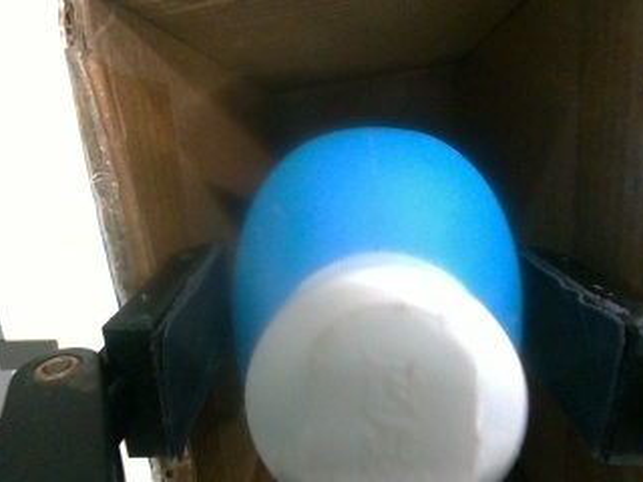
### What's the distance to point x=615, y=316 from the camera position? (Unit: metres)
The depth of point x=615, y=316 is 0.063 metres.

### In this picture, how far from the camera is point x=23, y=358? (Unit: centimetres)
From where the picture was taken, point x=23, y=358 is about 29.0 centimetres away.

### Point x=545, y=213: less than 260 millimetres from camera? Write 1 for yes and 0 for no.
1

